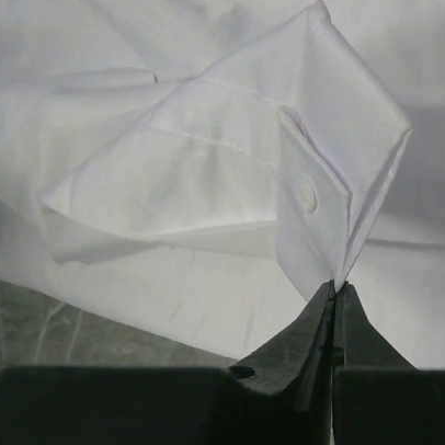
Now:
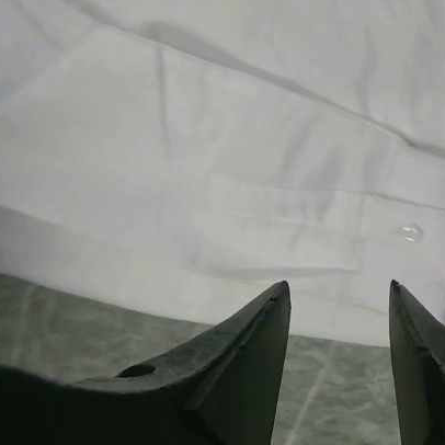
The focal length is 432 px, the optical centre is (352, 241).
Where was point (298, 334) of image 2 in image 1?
hidden
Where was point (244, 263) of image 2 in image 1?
hidden
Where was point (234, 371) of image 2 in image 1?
on the gripper
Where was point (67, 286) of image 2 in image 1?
[100, 312]
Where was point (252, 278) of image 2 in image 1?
hidden
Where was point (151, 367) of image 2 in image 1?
on the gripper
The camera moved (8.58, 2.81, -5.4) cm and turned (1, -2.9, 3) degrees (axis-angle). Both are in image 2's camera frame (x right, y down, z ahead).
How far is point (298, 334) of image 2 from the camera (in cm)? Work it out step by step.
In image 1: hidden, so can't triangulate
Estimated depth ≈ 30.6 cm
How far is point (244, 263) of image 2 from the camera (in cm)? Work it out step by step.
In image 1: hidden, so can't triangulate
Estimated depth ≈ 30.2 cm
